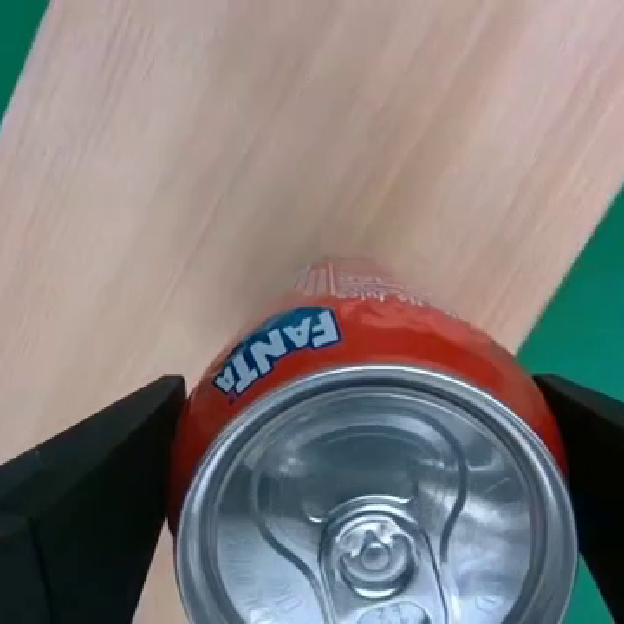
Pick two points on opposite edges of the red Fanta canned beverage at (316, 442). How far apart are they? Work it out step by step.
Actual span ~ 5.7 cm
Edge pixels: (175, 442), (562, 442)
Apparent span = 562 - 175 = 387 px
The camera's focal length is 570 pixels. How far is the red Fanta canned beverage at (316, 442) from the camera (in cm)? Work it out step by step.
Depth = focal length * actual span / apparent span = 570 * 5.7 / 387 = 8.4 cm
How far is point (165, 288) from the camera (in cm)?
20.2
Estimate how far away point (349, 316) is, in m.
0.083
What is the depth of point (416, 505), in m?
0.078
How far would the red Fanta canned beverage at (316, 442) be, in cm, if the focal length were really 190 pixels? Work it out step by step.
Depth = focal length * actual span / apparent span = 190 * 5.7 / 387 = 2.8 cm
